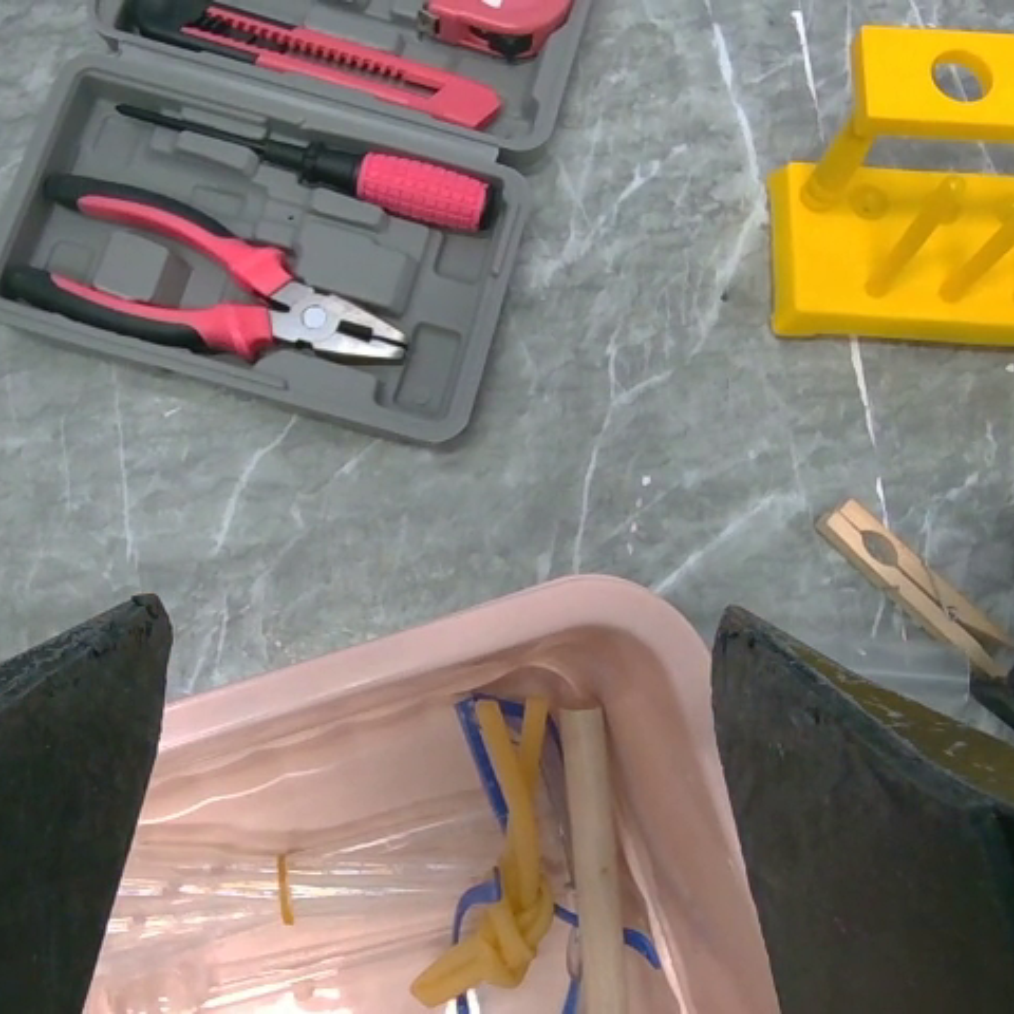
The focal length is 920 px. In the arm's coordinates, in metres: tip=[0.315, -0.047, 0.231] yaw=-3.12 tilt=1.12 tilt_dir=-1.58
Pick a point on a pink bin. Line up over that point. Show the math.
Pink bin: pixel (271, 776)
Where the gripper would land: (431, 654)
Offset right in the picture ≈ -0.058 m
Offset up in the picture ≈ -0.036 m
Picture right, in the arm's axes = (cos(yaw), sin(yaw)) = (cos(-3.12), sin(-3.12)) = (-1.000, -0.022)
Picture up, in the arm's axes = (-sin(yaw), cos(yaw)) = (0.022, -1.000)
Move = offset right · picture right + offset up · picture up = -0.058 · (-1.000, -0.022) + (-0.036) · (0.022, -1.000) = (0.057, 0.037) m
New position = tip + move = (0.315, -0.047) + (0.057, 0.037) = (0.372, -0.010) m
Distance to move = √(0.057² + 0.037²) = 0.068 m
Lined up before moving (within 0.02 m)? 0.068 ≥ 0.02, so no
